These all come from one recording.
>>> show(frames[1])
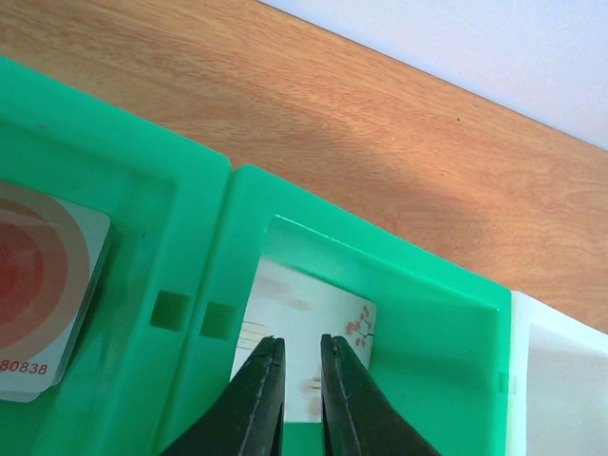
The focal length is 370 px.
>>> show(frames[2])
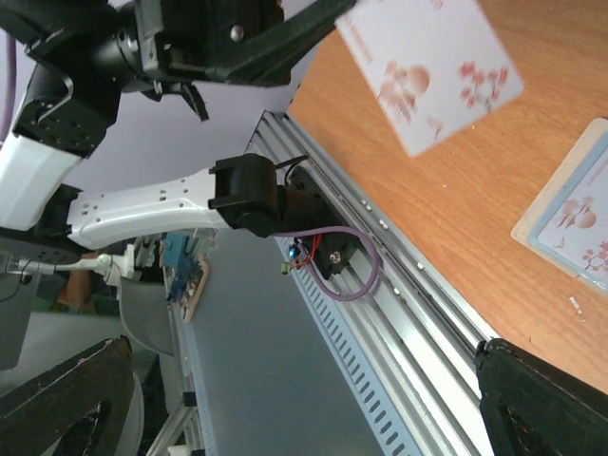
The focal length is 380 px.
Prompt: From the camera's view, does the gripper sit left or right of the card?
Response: Left.

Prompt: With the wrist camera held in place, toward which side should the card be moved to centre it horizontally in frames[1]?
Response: Right.

